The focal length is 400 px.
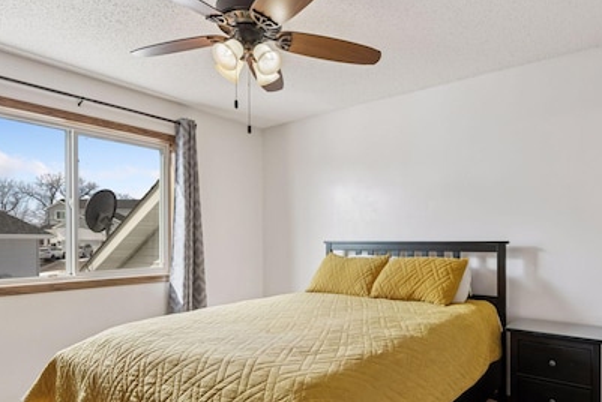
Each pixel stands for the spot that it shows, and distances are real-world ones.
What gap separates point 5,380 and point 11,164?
4.86 ft

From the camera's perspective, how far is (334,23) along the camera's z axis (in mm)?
2405

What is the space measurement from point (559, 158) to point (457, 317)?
1.36 m

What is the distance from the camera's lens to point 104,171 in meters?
3.60

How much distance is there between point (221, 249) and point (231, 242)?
16cm

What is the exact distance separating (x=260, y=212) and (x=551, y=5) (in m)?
3.33

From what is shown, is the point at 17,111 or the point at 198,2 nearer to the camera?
the point at 198,2

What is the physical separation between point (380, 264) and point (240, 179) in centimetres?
205

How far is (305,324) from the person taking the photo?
1953 mm

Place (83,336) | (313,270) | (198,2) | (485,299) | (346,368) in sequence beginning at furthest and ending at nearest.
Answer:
(313,270)
(83,336)
(485,299)
(198,2)
(346,368)

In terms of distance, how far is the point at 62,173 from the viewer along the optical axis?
132 inches

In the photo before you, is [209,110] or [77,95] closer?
[77,95]

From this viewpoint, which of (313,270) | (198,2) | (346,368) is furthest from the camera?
(313,270)

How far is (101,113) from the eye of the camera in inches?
137

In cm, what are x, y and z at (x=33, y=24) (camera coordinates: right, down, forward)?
(-151, -99, 265)

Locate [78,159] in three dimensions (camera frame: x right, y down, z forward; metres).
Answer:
(-1.70, -0.30, 3.43)

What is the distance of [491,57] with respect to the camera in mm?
2697

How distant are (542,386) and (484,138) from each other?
69.7 inches

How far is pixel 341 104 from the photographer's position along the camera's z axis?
3.80 m

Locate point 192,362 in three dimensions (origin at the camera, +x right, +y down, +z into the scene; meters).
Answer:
(-0.39, 0.59, 1.46)

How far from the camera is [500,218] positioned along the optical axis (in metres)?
2.75

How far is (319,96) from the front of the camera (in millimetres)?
3628
